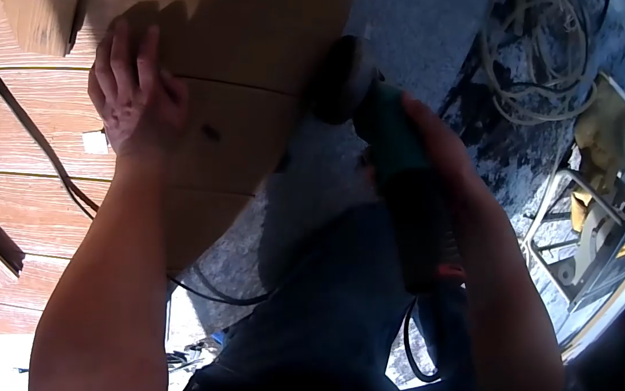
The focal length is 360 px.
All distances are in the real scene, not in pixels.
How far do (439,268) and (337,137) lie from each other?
0.933 ft

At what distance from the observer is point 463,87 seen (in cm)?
61.1

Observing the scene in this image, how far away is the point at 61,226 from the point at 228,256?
0.903 ft

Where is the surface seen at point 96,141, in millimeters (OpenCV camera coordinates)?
(-257, -71, 367)

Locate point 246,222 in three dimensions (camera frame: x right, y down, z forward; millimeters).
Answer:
(-102, 42, 542)

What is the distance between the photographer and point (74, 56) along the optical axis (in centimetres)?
30.9

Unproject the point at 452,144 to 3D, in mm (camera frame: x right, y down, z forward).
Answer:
(135, -49, 316)

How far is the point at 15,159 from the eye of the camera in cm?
33.9

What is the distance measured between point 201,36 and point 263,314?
1.233 feet

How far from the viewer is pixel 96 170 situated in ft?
1.285

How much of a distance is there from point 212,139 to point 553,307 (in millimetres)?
2085

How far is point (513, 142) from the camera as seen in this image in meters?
0.721

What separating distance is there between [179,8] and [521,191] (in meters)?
0.892

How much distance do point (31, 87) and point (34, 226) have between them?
219mm

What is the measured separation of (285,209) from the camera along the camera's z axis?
1.770 ft

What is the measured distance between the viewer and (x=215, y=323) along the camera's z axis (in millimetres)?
659

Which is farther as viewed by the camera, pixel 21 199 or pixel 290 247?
pixel 290 247

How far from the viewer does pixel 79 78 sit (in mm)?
323

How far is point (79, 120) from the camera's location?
350mm
